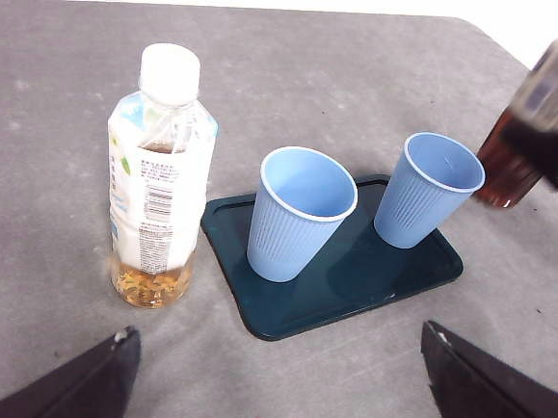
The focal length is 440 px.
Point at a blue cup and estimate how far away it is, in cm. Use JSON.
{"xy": [421, 193], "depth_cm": 41.6}
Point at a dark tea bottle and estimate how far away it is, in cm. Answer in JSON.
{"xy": [535, 142], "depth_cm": 48.0}
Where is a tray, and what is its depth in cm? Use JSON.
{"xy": [358, 274], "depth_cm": 44.7}
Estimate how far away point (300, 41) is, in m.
0.734
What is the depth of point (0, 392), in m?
0.299
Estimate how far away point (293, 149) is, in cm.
37.4
